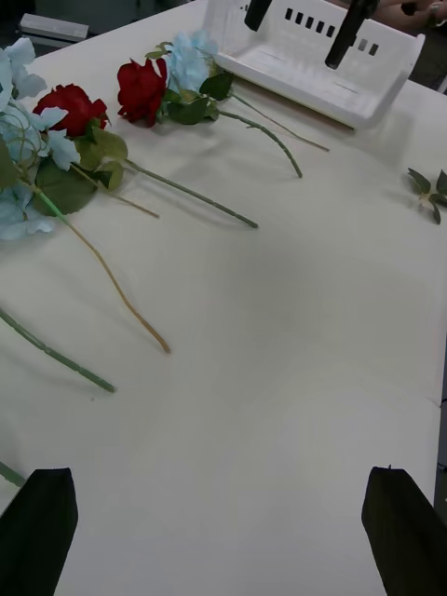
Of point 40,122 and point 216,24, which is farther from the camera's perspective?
point 216,24

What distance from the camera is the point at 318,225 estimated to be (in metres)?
0.487

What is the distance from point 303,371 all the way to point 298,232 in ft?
0.646

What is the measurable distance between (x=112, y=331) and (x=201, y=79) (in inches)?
16.34

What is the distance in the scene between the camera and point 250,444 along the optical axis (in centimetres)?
29.9

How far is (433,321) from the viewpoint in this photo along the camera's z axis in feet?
1.397

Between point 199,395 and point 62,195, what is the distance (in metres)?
0.271

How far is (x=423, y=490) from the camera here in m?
0.308

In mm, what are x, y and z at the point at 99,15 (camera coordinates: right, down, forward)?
(-879, -2036, 2593)

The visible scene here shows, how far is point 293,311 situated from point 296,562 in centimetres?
22.1

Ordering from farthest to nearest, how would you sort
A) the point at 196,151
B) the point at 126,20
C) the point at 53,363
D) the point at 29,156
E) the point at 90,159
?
the point at 126,20, the point at 196,151, the point at 90,159, the point at 29,156, the point at 53,363

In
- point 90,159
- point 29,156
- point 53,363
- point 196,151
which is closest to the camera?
point 53,363

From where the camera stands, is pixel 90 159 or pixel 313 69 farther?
pixel 313 69

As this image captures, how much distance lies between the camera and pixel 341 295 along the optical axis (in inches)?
16.52

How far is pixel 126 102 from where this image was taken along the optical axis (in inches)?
20.23

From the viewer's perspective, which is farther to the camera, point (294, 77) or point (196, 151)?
point (294, 77)

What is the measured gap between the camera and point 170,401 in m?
0.307

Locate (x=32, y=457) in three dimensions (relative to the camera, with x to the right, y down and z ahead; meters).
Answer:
(-0.137, 0.116, 0.262)

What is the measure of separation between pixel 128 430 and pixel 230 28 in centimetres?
75.6

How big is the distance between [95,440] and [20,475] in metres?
0.053

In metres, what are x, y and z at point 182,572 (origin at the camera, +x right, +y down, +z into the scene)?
(-0.026, 0.183, 0.240)

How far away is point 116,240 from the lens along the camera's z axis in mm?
399

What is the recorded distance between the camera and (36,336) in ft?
1.040
